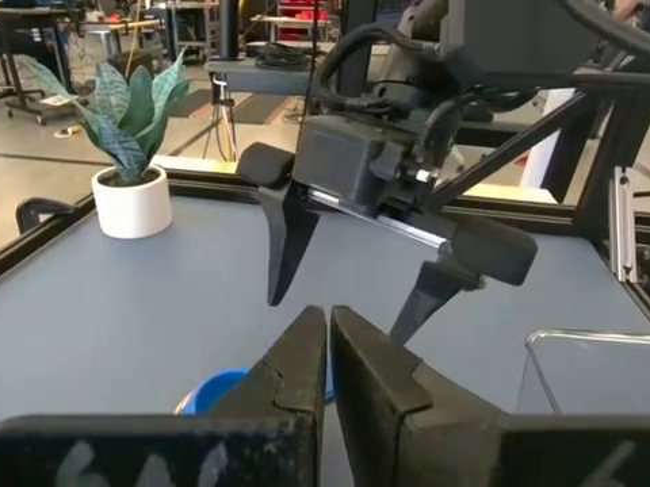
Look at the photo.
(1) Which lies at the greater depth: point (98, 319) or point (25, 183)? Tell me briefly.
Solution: Point (25, 183) sits farther back.
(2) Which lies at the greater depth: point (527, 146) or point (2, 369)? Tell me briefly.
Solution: Point (527, 146) sits farther back.
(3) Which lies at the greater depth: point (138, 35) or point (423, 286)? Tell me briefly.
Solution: Point (138, 35) sits farther back.
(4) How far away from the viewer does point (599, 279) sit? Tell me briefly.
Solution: 566mm.
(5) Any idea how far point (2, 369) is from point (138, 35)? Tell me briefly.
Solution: I'd say 4945mm.
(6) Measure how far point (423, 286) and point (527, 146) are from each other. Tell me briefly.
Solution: About 457mm.
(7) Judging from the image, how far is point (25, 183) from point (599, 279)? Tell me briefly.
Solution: Around 3416mm, point to point.
